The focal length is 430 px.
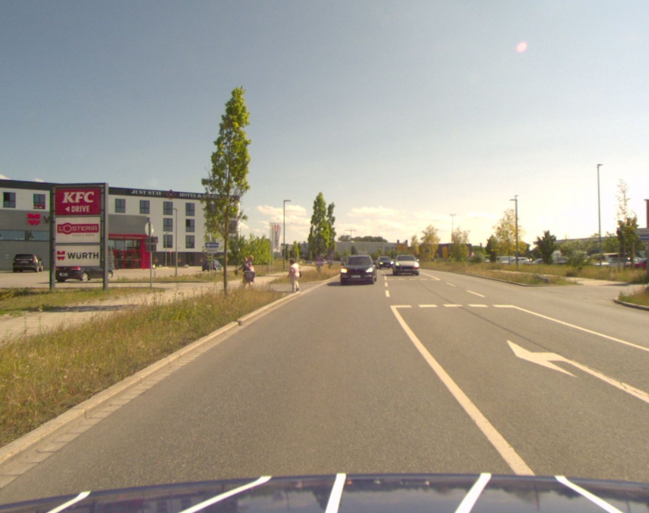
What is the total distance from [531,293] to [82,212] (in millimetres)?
19328

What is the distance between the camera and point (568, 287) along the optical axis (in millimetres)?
21541

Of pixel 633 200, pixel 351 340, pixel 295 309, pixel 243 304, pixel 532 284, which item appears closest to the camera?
pixel 351 340

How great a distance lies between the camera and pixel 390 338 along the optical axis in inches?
336

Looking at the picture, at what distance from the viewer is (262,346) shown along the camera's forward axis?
8.12 meters

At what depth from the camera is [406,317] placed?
11315 mm

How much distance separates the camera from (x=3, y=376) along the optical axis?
589 centimetres

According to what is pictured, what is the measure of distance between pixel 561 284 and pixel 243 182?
17.7m

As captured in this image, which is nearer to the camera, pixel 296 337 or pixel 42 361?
pixel 42 361

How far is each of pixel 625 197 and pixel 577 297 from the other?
15098 millimetres

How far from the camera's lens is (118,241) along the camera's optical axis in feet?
185

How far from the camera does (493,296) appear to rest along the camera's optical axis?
17.4m

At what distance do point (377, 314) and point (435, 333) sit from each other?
132 inches

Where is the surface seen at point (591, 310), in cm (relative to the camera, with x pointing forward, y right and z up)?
(1276, 823, -168)

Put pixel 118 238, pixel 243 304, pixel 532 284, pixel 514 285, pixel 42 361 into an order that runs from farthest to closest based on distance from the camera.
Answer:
pixel 118 238, pixel 514 285, pixel 532 284, pixel 243 304, pixel 42 361

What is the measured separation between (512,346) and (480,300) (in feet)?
27.5

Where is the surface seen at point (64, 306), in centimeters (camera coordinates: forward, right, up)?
(1378, -812, -156)

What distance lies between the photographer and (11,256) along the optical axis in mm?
48357

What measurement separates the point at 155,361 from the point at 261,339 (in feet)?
8.82

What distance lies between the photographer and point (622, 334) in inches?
345

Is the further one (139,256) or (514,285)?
(139,256)

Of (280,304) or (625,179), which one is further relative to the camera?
(625,179)

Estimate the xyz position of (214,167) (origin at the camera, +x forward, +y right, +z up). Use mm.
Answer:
(13719, -3461, 2796)
